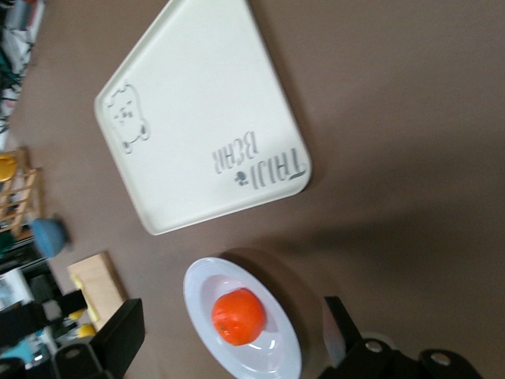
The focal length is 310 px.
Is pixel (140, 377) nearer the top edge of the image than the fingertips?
No.

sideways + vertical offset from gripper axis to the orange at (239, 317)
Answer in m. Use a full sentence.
The gripper should go 0.007 m to the left and 0.135 m down.

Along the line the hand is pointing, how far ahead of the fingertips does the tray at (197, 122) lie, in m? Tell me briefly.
That'd be 0.258 m.

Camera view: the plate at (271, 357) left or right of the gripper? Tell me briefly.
Right, I think.

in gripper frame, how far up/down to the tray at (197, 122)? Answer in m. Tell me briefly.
It's 0.121 m up.

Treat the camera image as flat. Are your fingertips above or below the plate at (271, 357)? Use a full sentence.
The fingertips appear above the plate at (271, 357) in the camera image.

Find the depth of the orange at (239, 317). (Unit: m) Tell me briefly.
That's 0.402 m.

